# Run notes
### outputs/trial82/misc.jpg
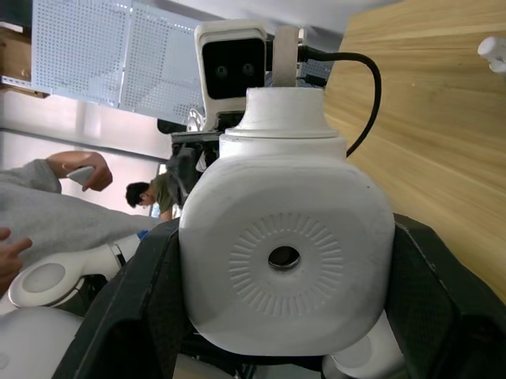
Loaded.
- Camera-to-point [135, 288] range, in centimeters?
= 6.2
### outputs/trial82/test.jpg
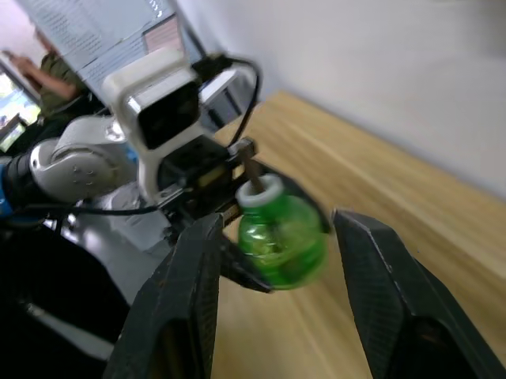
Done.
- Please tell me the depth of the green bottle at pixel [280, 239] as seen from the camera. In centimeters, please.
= 14.5
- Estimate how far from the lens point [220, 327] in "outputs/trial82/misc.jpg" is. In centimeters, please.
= 8.5
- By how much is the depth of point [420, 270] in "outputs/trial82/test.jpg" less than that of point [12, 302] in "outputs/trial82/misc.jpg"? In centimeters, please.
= 22.5
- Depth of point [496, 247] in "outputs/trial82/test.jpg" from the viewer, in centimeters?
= 27.4
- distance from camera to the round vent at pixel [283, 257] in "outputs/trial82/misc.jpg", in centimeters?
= 8.5
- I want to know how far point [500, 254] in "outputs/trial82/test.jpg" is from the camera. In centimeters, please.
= 26.8
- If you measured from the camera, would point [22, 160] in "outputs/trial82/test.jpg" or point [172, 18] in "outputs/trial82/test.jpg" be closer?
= point [22, 160] in "outputs/trial82/test.jpg"
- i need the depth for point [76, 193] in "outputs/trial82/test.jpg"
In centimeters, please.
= 26.5
